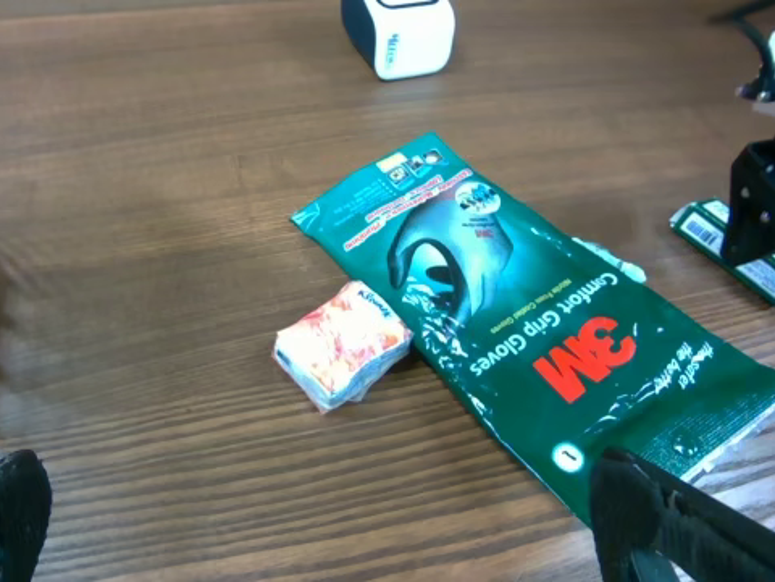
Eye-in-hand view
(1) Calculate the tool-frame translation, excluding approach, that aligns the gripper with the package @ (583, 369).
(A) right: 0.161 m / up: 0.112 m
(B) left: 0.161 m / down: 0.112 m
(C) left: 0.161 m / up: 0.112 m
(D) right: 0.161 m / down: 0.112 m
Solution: D
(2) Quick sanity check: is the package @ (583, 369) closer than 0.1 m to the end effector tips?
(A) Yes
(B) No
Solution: B
